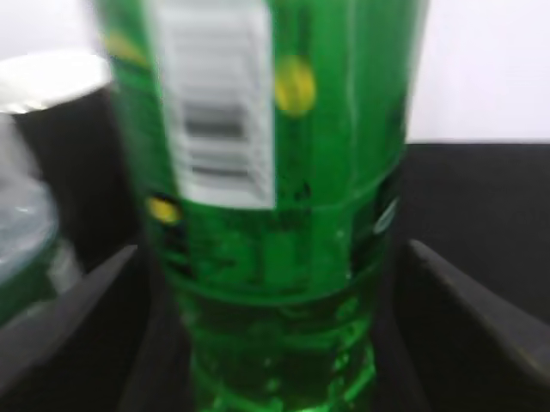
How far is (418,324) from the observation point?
9.3cm

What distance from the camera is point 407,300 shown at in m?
0.098
